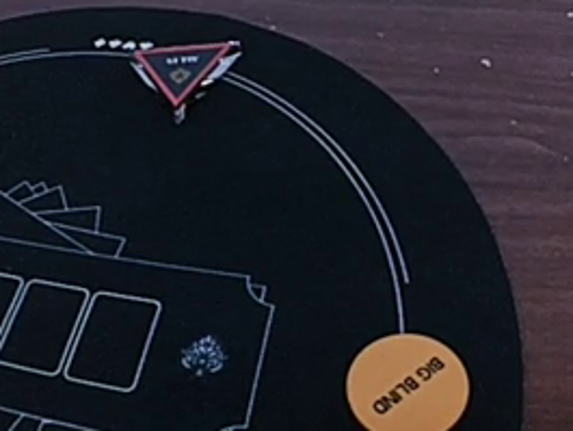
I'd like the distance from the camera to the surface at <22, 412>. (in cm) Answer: Roughly 29.3 cm from the viewpoint.
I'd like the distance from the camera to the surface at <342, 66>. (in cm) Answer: Roughly 42.4 cm from the viewpoint.
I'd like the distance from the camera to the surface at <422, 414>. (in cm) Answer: Roughly 27.8 cm from the viewpoint.
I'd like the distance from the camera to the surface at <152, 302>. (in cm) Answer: Roughly 32.6 cm from the viewpoint.
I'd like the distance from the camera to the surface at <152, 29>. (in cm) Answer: Roughly 46.4 cm from the viewpoint.
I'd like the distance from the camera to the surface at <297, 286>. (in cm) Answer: Roughly 32.6 cm from the viewpoint.
